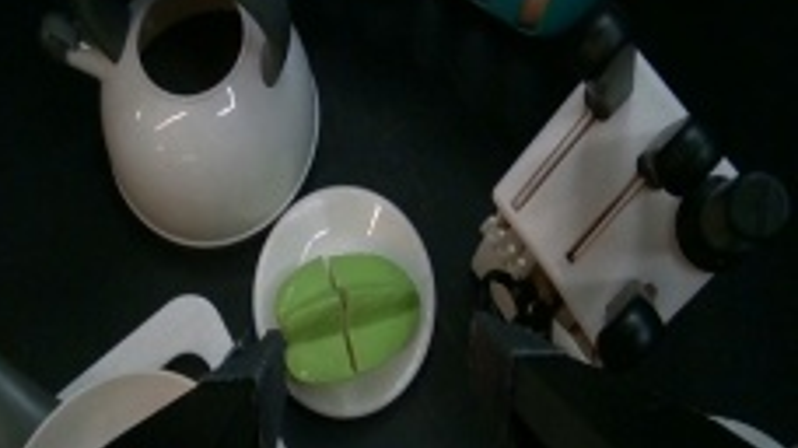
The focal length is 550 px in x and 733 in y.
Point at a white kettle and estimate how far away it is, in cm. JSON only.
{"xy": [211, 103], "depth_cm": 26.2}
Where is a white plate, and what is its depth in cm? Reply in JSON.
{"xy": [334, 218], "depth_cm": 30.7}
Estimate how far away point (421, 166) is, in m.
0.326
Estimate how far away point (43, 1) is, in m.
0.349
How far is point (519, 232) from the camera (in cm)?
21.0
